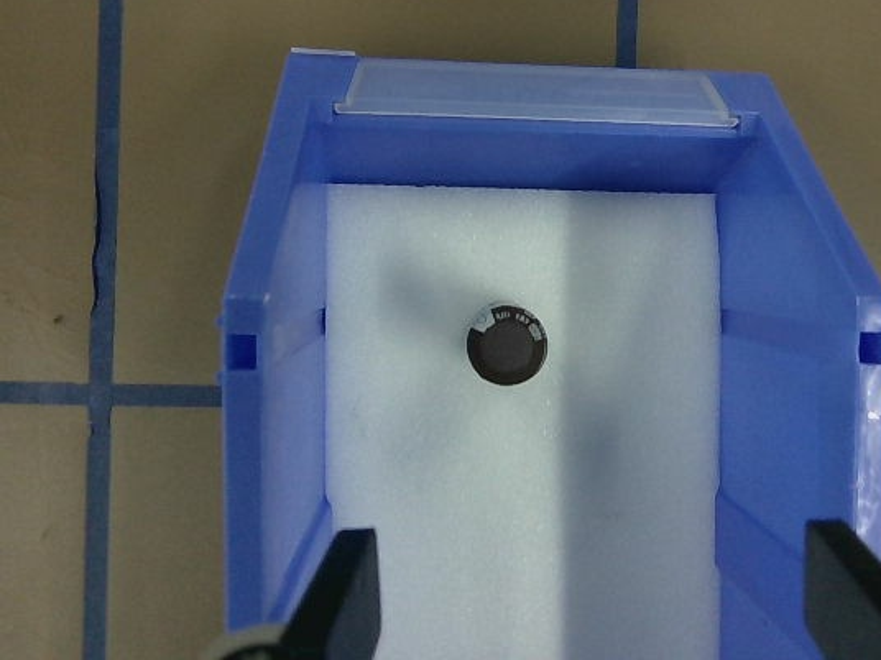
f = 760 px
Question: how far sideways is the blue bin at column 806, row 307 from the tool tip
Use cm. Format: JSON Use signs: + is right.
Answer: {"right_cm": 9.1}

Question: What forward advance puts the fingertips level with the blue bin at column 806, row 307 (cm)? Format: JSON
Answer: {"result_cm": 12.6}

